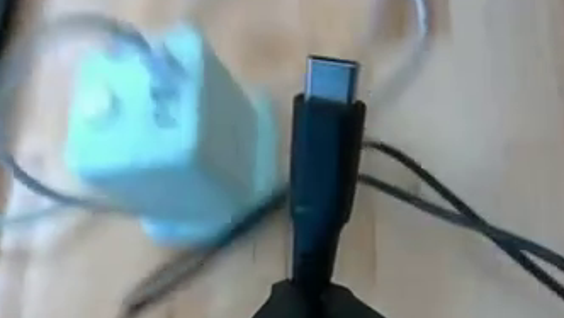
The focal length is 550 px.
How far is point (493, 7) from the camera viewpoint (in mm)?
312

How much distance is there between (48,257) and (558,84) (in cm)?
30.5

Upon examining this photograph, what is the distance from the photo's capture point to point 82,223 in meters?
0.337

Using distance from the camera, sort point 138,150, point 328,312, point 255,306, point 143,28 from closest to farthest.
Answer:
point 328,312
point 138,150
point 255,306
point 143,28

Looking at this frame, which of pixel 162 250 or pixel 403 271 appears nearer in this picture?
pixel 403 271

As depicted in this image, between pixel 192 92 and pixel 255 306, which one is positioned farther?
pixel 255 306

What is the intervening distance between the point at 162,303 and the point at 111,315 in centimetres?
3.3

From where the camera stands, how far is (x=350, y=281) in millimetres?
273

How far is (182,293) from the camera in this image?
0.976 feet

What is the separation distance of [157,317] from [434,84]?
0.647 feet

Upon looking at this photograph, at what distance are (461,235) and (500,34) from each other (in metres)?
0.114

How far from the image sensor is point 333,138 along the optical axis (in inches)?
3.66

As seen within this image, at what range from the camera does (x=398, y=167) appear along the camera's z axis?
11.42 inches

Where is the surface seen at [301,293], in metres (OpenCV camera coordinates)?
(0.003, 0.024, 0.096)

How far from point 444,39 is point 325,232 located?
0.801 ft

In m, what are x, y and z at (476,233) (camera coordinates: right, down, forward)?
(0.093, 0.036, 0.265)

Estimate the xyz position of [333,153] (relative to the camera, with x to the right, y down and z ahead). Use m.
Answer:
(0.009, -0.001, 0.094)

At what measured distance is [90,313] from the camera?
1.015ft

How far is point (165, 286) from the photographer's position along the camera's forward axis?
0.302 m

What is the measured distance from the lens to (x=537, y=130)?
0.907 ft

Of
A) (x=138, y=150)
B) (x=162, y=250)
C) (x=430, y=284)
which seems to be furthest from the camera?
(x=162, y=250)

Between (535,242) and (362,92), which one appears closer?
(535,242)

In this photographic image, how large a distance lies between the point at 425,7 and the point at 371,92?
0.060 meters
